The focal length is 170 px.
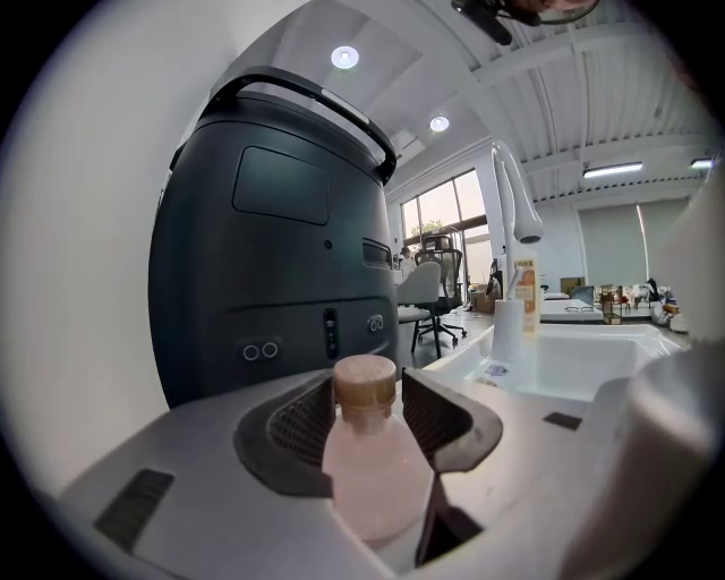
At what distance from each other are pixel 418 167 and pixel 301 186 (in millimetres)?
5907

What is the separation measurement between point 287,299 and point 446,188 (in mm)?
6102

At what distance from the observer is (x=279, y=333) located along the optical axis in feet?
0.731

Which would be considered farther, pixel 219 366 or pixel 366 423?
pixel 219 366

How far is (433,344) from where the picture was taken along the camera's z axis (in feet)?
5.927

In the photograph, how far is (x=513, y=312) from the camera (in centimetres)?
24.5

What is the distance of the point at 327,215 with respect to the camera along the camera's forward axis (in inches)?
11.52

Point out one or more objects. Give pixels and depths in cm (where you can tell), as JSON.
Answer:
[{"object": "dark grey rounded machine", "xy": [271, 237], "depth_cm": 22.3}, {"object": "bottle", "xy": [368, 459]}]

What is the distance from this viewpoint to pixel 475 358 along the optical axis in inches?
10.44

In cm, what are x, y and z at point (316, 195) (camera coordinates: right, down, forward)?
(-8.5, -16.6, 27.7)

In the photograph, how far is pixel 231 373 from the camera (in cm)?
17.5

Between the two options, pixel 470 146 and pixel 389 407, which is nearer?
pixel 389 407

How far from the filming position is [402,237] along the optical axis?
610.3 cm

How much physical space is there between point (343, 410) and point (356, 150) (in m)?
0.506

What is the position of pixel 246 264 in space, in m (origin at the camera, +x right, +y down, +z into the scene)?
(-0.156, -0.032, 0.200)

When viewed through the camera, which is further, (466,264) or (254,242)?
(466,264)

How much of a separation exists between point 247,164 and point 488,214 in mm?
5171

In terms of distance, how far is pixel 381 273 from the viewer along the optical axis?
0.396 meters
